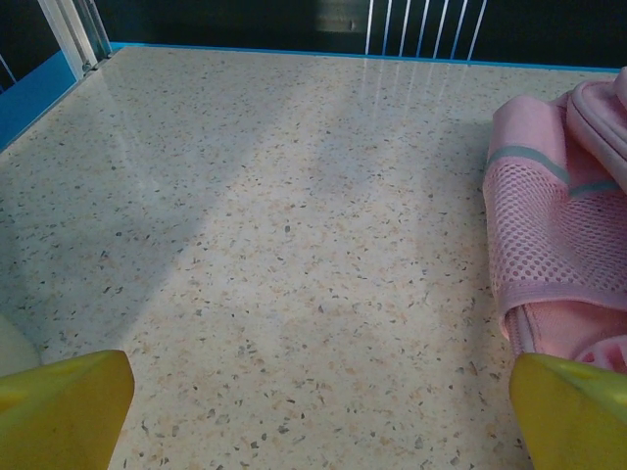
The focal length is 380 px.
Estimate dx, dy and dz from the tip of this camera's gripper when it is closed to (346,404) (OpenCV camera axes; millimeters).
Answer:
(12, 37, 66)

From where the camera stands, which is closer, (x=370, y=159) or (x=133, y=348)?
(x=133, y=348)

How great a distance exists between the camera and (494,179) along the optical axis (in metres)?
0.202

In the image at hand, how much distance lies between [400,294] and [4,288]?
20.8cm

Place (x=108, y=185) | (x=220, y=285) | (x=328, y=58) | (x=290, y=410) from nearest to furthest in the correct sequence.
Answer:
(x=290, y=410), (x=220, y=285), (x=108, y=185), (x=328, y=58)

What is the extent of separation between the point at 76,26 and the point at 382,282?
17.21 inches

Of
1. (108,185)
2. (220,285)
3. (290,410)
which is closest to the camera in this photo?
(290,410)

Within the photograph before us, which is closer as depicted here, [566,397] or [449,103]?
[566,397]

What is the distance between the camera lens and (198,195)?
0.818 ft

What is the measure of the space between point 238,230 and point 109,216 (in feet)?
0.273

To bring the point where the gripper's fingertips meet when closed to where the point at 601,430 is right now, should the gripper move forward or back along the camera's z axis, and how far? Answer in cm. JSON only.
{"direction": "back", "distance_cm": 2.8}

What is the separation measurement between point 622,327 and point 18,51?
0.510 meters

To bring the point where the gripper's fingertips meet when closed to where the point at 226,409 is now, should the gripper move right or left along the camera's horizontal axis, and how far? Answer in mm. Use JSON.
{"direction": "left", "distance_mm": 37}

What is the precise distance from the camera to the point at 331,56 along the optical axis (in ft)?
1.367

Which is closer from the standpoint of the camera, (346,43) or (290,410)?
(290,410)

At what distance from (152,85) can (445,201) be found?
28.9cm

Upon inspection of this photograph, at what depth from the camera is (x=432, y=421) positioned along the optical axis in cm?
15.4

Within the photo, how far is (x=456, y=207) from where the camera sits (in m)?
0.242

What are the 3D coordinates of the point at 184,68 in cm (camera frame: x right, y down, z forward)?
(-13.2, -17.0, 38.7)

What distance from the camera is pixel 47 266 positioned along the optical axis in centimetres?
20.9

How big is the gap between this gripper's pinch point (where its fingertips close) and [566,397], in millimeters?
52

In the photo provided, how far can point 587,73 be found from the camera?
373mm

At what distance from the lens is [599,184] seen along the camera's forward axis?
0.204 m

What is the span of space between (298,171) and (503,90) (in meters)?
0.224

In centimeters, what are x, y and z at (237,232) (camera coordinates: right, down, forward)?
(-4.5, -0.1, 22.6)

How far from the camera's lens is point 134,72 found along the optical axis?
14.92 inches

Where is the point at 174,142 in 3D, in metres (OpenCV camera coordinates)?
(-0.106, -0.071, 0.292)
